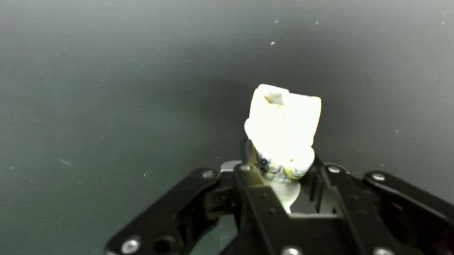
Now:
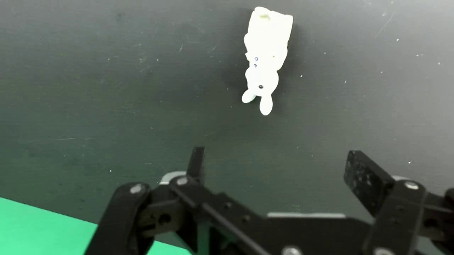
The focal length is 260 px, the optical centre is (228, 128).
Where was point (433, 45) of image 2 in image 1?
out of view
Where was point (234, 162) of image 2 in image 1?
out of view
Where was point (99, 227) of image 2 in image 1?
on the gripper
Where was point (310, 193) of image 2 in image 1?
out of view
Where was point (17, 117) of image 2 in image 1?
out of view
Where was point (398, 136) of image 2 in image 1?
out of view
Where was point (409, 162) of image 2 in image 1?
out of view
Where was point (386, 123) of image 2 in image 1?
out of view
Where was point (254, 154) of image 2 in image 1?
out of view
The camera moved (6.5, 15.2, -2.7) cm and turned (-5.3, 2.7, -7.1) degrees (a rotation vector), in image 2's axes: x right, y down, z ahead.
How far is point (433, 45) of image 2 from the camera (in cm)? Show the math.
Same point in image 1: out of view, so can't triangulate
Estimated depth ≈ 24.6 cm
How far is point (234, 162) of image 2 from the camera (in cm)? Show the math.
Same point in image 1: out of view, so can't triangulate
Estimated depth ≈ 33.9 cm
